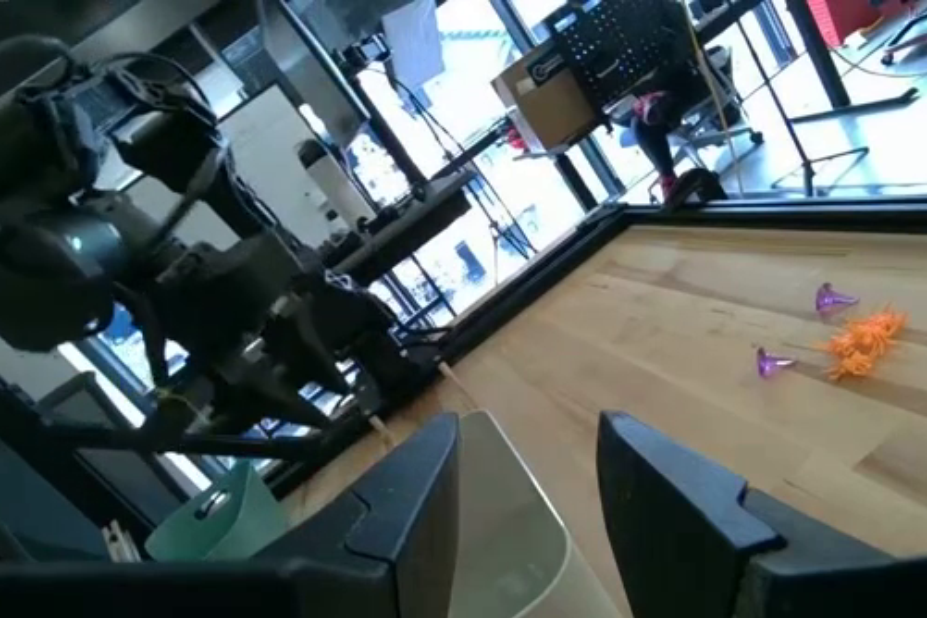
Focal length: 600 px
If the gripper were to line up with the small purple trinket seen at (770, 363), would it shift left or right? I'm going with right.
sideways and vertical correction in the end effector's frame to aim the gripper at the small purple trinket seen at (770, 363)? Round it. It's 0.18 meters right and 0.10 meters down.
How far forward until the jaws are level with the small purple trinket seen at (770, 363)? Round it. 0.26 meters forward.
